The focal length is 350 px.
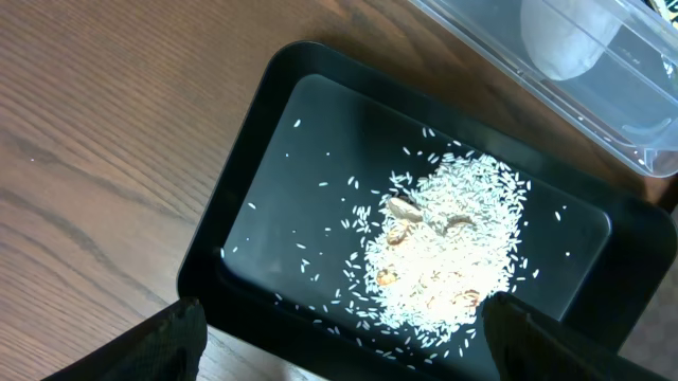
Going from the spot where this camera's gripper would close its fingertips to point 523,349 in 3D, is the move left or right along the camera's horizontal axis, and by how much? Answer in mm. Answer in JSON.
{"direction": "right", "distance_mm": 43}

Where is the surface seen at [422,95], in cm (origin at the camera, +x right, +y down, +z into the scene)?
(4.8, -5.7, 20.5)

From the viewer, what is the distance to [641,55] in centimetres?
22.2

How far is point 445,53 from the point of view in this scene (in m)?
0.237

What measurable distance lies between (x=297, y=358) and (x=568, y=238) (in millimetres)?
207

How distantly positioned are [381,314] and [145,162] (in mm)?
207

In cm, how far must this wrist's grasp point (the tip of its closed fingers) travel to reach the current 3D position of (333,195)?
15.5

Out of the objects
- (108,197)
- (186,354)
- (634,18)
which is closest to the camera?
(186,354)

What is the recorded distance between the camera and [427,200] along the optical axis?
9.58 inches

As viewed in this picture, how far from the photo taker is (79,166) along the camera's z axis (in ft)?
0.829

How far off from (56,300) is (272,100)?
0.232 m

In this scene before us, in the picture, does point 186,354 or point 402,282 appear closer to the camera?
point 186,354

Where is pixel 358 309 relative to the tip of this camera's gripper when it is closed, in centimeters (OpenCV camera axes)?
(1.3, 5.4, 16.0)

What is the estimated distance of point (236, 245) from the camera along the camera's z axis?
0.830 ft

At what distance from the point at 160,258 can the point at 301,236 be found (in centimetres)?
11.0

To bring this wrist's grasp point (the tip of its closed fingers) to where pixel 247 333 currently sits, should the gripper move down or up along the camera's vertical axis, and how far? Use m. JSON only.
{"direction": "down", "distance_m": 0.060}

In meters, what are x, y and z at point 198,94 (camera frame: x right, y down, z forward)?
(-0.102, -0.069, 0.245)

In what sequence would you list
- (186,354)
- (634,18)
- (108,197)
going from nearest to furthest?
(186,354) < (634,18) < (108,197)

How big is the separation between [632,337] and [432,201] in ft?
0.596

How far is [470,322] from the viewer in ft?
0.832

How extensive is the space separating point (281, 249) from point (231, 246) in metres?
0.037

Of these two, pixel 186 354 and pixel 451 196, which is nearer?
pixel 186 354

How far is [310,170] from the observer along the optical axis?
0.245 m

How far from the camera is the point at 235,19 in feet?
0.785

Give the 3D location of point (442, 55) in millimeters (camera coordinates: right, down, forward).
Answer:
(70, -94, 237)

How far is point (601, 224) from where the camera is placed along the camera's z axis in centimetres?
24.4
